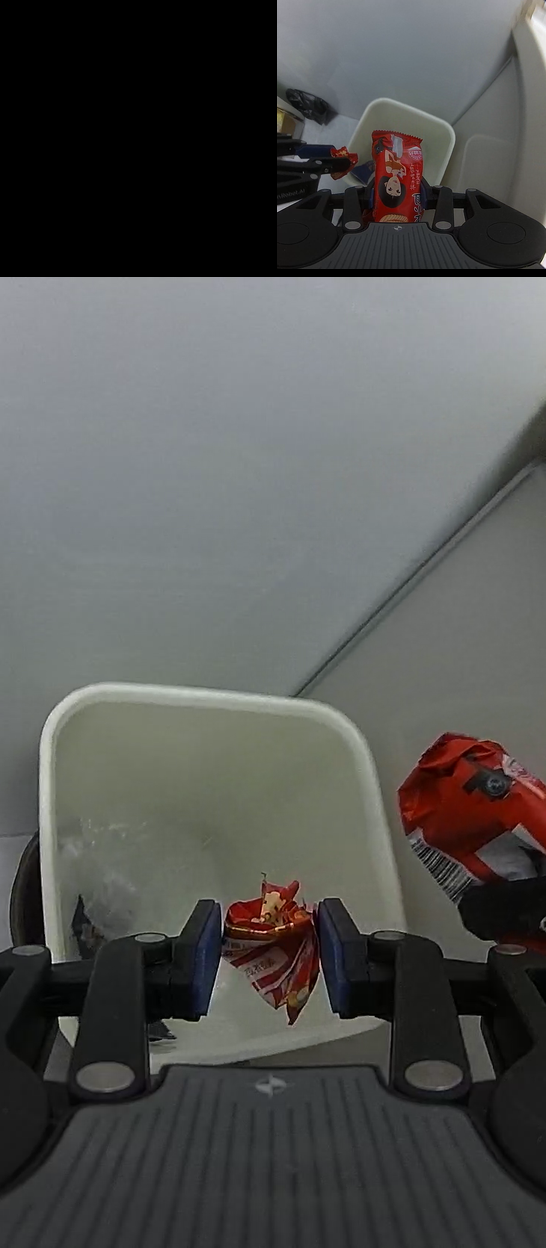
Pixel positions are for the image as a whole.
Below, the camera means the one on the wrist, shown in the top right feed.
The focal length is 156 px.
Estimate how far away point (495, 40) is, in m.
0.128
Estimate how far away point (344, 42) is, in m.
0.208
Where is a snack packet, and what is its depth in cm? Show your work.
Position in the image: (398, 176)
Edge pixels: (374, 176), (422, 176)
Size in pixels = 422 - 374 = 48 px
Real size ~ 3.4 cm
Depth = focal length * real size / size in pixels = 156 * 3.4 / 48 = 11.0 cm
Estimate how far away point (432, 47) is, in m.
0.181
